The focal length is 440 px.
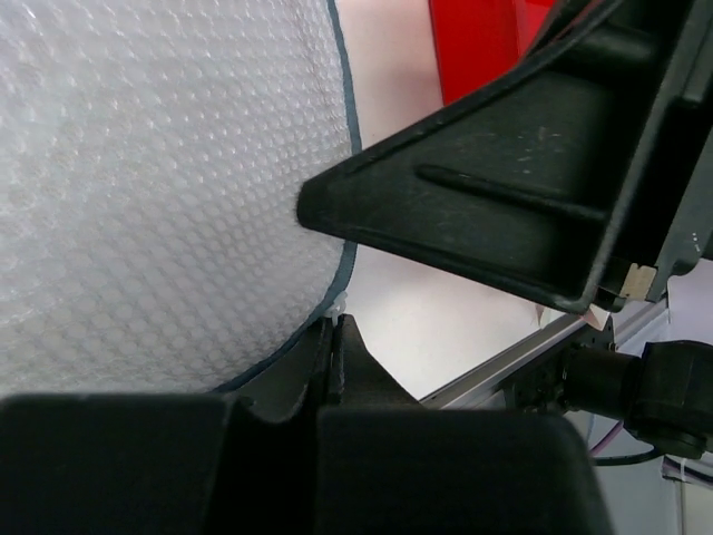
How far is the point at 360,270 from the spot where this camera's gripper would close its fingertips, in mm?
143

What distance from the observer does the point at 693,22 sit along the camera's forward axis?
9.1 centimetres

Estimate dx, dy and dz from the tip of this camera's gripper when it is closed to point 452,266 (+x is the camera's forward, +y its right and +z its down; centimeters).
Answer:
(-3.6, 3.1, -1.9)

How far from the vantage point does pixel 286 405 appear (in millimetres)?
73

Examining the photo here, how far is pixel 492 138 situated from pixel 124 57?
0.085m

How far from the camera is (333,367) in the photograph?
3.80 inches

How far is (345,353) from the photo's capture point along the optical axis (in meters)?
0.104

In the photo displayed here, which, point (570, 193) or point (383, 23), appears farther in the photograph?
point (383, 23)

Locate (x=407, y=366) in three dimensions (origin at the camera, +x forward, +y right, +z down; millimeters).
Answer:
(320, 38, 70)

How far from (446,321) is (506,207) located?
9.47 inches

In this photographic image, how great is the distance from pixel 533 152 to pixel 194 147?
0.082 m

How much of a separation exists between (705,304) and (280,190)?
0.695 m

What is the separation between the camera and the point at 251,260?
0.344 ft

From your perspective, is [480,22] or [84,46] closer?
[84,46]

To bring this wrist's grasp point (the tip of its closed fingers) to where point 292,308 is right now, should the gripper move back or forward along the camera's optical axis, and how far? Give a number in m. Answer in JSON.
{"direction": "back", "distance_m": 0.033}

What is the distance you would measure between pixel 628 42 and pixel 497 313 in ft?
1.008

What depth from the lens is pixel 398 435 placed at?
0.032m

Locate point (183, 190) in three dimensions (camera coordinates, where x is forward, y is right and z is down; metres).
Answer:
(0.092, -0.036, -0.017)

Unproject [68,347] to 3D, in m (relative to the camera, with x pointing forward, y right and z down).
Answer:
(0.078, -0.052, 0.014)

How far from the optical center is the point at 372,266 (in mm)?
297

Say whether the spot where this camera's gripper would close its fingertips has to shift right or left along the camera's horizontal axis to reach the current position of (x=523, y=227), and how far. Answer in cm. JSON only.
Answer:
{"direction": "right", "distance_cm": 4.9}

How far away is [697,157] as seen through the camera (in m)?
0.102

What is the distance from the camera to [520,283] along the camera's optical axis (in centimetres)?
10.7

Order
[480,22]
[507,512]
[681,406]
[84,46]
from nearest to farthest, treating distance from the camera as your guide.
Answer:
[507,512], [84,46], [480,22], [681,406]

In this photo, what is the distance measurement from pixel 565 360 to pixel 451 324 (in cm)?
15.9

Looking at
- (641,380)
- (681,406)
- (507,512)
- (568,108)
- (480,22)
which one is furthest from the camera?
(641,380)

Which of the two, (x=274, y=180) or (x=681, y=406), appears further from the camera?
(x=681, y=406)
